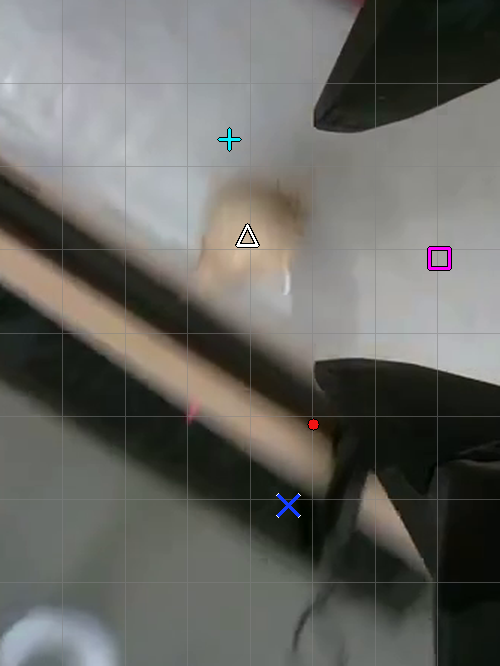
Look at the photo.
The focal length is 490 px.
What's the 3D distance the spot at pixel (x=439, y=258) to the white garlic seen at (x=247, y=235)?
~97 millimeters
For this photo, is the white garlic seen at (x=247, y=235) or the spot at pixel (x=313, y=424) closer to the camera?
the white garlic seen at (x=247, y=235)
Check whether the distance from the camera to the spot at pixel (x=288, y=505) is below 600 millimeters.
yes
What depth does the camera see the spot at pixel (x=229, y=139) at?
~218 millimeters
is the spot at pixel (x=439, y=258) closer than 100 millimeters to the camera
no
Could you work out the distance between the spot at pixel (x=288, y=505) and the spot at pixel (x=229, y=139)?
~179 millimeters
